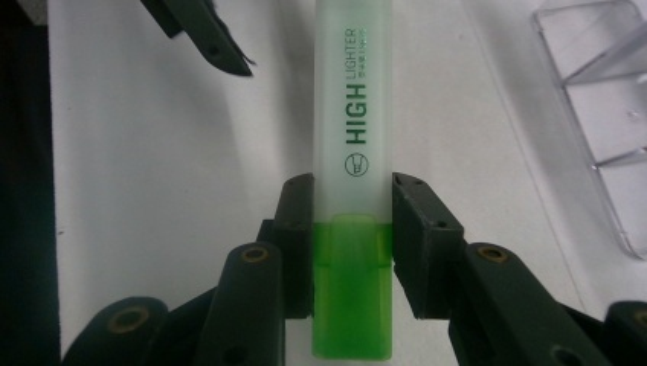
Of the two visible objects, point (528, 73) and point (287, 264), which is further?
point (528, 73)

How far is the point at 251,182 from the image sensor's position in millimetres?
139

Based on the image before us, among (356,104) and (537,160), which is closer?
(356,104)

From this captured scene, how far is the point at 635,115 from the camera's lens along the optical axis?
0.511ft

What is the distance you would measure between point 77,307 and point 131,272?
0.89 inches

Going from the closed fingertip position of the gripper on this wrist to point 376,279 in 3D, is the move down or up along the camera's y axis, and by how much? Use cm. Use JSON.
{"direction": "down", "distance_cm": 1.7}

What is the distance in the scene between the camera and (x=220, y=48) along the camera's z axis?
9.2cm

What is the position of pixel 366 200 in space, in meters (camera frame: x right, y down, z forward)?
(0.011, 0.004, 0.082)

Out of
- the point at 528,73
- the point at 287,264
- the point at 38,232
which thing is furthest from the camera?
the point at 528,73

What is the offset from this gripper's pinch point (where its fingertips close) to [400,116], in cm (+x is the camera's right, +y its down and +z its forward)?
(2.6, -3.6, 3.8)

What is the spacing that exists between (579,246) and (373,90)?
121mm

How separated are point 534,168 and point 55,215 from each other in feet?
0.67

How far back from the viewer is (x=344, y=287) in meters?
0.08

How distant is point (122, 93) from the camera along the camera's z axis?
0.15 m

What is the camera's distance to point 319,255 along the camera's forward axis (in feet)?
0.27

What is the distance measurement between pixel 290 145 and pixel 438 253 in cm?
8.9

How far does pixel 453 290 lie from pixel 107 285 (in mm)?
126

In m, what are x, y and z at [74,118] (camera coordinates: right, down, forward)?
(-0.107, -0.028, 0.142)

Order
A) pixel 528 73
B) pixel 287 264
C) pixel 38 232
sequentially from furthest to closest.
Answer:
pixel 528 73 → pixel 38 232 → pixel 287 264

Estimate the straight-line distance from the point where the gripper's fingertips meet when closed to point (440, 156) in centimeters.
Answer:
5.7

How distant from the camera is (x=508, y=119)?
153mm

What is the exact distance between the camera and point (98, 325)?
0.173ft

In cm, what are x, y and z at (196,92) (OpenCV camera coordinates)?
(-5.7, -4.1, 14.8)

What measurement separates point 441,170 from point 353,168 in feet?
0.25

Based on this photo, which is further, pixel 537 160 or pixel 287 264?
pixel 537 160

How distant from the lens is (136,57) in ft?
0.49

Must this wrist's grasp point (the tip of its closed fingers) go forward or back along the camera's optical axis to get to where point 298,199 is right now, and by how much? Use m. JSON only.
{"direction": "back", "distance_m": 0.028}
